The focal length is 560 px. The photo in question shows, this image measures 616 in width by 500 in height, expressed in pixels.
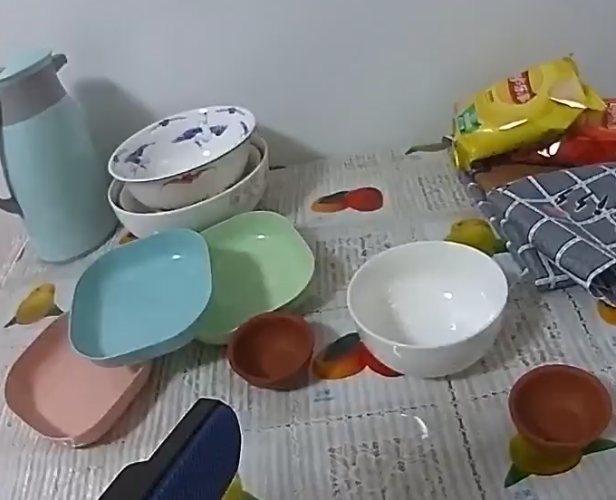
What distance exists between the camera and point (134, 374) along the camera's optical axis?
1.524 feet

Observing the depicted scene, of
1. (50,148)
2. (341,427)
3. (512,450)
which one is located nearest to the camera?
(512,450)

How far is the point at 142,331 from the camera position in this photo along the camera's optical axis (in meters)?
0.478

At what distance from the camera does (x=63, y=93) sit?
1.997 feet

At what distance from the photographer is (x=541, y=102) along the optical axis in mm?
566

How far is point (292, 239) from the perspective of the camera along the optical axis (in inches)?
21.78

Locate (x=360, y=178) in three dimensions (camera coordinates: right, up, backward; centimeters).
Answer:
(6.4, 8.6, -67.8)

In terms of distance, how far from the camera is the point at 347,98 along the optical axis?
0.711 meters

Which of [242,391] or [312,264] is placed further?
[312,264]

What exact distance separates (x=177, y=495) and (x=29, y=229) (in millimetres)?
646

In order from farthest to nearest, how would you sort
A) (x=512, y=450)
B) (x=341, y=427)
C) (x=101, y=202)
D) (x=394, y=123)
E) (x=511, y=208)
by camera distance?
1. (x=394, y=123)
2. (x=101, y=202)
3. (x=511, y=208)
4. (x=341, y=427)
5. (x=512, y=450)

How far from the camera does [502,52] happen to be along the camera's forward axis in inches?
26.57

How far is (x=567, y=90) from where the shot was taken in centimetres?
55.0

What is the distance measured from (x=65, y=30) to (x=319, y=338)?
515 mm

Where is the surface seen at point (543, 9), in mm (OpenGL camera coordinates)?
(294, 322, -639)

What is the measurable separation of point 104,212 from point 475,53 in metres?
0.516

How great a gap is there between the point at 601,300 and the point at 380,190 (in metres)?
0.297

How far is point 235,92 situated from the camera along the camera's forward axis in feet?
2.303

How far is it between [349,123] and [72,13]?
406mm

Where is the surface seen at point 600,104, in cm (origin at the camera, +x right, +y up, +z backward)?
(31.0, 16.2, -53.1)

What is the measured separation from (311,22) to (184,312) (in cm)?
39.0

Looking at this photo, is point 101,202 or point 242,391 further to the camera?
point 101,202

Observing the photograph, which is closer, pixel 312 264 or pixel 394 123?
pixel 312 264
